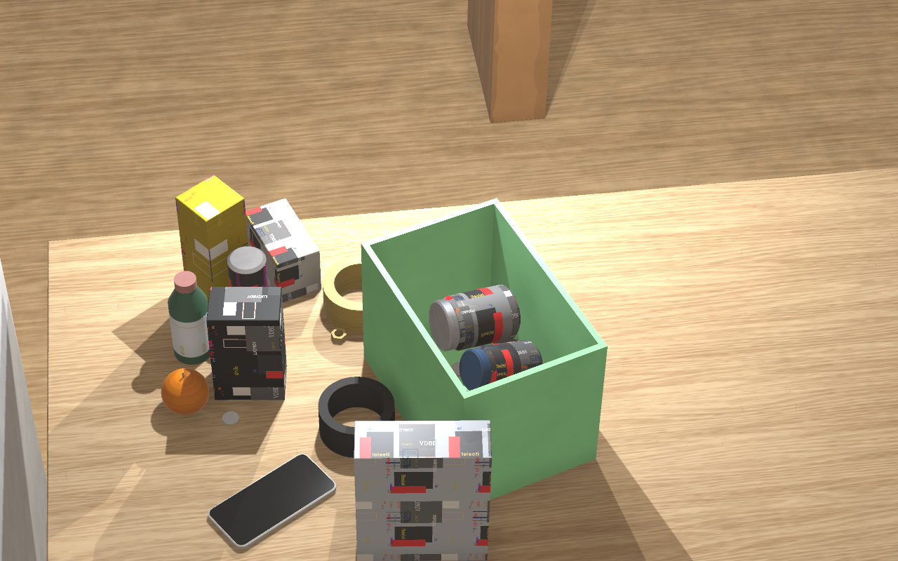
the depth at the box near (285, 249), in m?
Answer:
2.77 m
What's the depth of the spot at (607, 313) in this frame, in m?
Answer:
2.80 m
the depth at the coin near (230, 418), in m?
Answer:
2.65 m
How far does the camera sit from the jar near (497, 362), in m?
Answer:
2.54 m
From where this photo was taken, how far away is the spot at (460, 262), in m?
Answer:
2.68 m
